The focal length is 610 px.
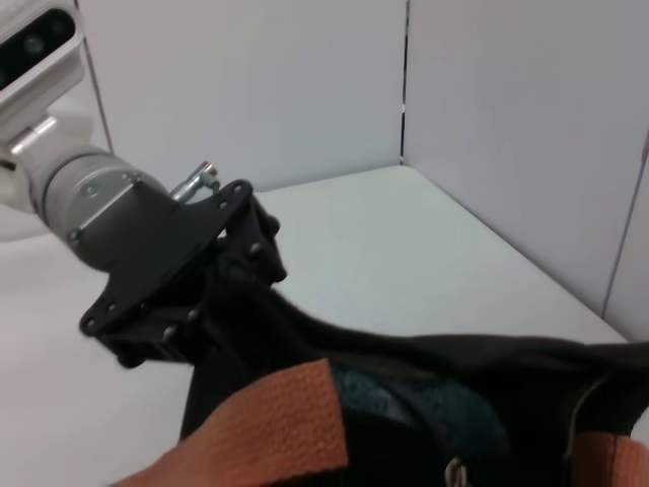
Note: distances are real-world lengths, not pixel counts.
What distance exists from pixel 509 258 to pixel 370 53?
12.81 inches

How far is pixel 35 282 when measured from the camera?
0.68 metres

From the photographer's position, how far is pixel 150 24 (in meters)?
0.69

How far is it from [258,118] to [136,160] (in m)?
0.16

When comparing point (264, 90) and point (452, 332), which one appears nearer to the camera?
point (452, 332)

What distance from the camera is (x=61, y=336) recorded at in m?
0.60

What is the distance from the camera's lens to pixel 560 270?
0.66 m

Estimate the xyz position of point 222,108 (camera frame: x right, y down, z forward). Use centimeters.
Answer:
(-13.7, -17.3, 77.5)

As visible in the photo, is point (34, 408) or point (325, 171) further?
point (325, 171)

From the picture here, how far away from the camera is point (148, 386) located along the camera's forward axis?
53.7 centimetres

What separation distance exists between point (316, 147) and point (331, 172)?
1.92 inches

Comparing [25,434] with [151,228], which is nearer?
[151,228]

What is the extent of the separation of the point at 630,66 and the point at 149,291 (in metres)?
0.45

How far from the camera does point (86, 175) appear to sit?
28.6 cm

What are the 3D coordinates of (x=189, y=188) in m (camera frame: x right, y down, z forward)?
(-0.063, -0.025, 0.272)

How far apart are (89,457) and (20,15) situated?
1.092 ft

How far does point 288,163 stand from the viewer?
0.85 meters

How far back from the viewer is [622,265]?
57.0 centimetres

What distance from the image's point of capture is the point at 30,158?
30.7 cm

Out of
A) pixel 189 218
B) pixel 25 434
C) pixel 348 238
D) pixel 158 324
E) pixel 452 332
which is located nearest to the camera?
pixel 158 324

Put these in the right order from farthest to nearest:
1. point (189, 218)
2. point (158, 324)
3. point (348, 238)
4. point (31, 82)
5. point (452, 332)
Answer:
point (348, 238), point (452, 332), point (31, 82), point (189, 218), point (158, 324)

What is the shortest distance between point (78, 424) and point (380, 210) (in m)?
0.44

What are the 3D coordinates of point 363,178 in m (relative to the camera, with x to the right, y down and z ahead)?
(0.046, -0.097, 0.883)
